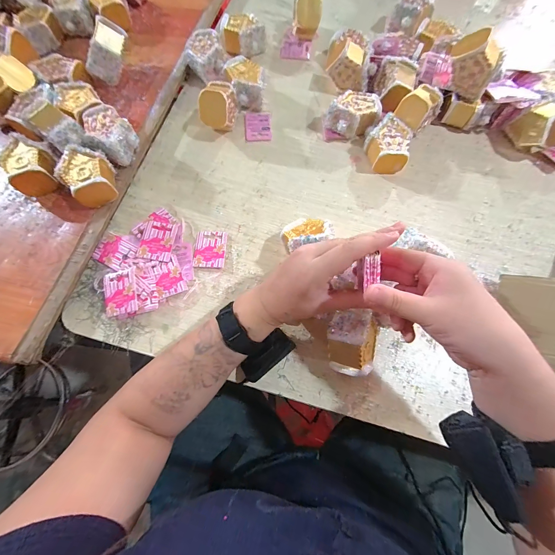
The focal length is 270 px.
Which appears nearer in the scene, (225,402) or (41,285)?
(41,285)

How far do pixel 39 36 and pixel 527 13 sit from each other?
100.7cm

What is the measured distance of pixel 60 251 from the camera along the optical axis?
0.384 m

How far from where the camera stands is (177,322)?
0.378 metres

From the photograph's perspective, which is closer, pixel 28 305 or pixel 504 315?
pixel 504 315

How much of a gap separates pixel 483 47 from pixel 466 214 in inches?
9.10

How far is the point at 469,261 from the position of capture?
0.415 meters

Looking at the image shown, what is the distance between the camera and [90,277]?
395 millimetres

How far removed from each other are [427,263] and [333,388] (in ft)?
0.658

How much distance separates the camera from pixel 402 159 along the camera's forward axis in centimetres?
43.2

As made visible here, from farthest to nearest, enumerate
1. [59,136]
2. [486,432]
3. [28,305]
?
1. [59,136]
2. [28,305]
3. [486,432]

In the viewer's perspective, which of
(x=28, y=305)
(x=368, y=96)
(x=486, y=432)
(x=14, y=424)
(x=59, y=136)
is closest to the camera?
(x=486, y=432)

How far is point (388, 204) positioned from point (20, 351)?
21.54 inches

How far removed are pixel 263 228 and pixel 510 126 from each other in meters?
0.464

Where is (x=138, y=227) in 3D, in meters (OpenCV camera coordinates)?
(-0.210, -0.076, 0.415)

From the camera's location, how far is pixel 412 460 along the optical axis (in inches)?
17.10

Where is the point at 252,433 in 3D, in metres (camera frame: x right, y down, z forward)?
(-0.042, 0.263, 0.463)

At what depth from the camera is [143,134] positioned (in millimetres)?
466

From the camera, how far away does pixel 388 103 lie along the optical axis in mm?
453

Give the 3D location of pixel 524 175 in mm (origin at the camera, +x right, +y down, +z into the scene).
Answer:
(411, -170, 457)

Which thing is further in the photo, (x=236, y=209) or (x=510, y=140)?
(x=510, y=140)

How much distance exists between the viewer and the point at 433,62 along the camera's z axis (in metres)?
0.467

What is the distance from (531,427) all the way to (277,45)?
708mm
